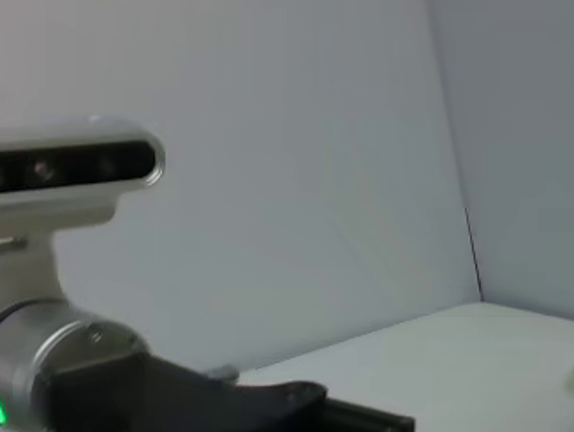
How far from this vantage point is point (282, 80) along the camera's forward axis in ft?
3.058

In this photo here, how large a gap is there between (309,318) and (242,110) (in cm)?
19.6

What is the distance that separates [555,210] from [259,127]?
0.854 feet

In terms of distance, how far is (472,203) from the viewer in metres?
0.996

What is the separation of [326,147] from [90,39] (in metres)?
0.223

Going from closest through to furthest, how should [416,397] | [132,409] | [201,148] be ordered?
[132,409] < [416,397] < [201,148]

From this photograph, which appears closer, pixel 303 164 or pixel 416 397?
pixel 416 397

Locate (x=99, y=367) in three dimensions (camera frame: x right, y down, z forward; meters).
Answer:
(-0.073, 0.059, 0.413)

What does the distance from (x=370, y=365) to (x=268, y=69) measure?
0.268 meters

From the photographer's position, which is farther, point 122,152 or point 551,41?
point 551,41

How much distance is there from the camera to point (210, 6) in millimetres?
903

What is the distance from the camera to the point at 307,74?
3.087 feet

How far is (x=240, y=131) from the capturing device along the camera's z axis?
0.922 metres

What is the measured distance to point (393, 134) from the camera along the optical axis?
0.977 m

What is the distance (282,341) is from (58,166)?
567 millimetres

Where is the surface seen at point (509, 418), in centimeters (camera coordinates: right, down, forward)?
(14.7, 13.3, 69.1)

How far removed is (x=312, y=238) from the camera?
37.68 inches

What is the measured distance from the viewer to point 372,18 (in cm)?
95.9

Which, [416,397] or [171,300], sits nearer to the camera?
[416,397]

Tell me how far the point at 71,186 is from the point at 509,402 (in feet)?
1.357

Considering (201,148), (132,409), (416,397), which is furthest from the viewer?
(201,148)

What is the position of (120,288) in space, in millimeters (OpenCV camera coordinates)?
(-140, 61, 897)

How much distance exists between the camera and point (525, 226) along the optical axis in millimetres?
927
